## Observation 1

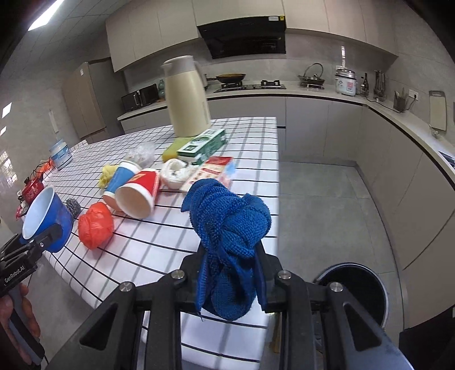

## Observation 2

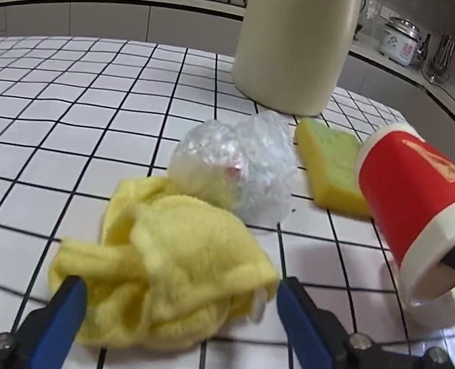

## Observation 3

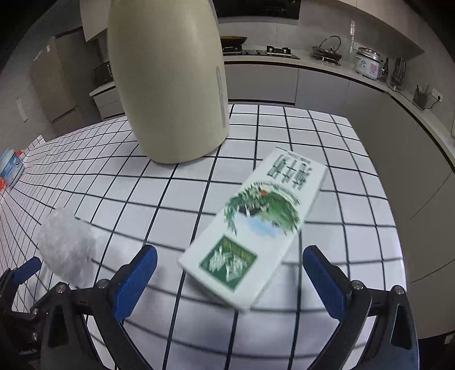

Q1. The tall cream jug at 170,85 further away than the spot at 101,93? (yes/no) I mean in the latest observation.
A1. No.

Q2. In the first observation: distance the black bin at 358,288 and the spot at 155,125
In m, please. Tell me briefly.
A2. Around 2.27m, point to point.

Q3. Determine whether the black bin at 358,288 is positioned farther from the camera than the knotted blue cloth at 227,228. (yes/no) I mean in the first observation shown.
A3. Yes.

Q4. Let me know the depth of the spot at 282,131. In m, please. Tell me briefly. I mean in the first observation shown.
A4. About 1.63m from the camera.

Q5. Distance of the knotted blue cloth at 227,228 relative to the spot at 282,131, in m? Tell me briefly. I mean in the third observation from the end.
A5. Approximately 1.76m.

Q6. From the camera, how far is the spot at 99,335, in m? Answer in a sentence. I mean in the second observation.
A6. It's roughly 0.10m from the lens.

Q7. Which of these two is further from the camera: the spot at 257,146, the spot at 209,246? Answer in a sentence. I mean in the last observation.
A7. That's the spot at 257,146.

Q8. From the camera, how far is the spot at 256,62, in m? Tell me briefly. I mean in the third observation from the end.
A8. About 1.60m from the camera.

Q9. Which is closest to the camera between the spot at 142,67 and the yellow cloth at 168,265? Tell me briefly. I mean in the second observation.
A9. The yellow cloth at 168,265.

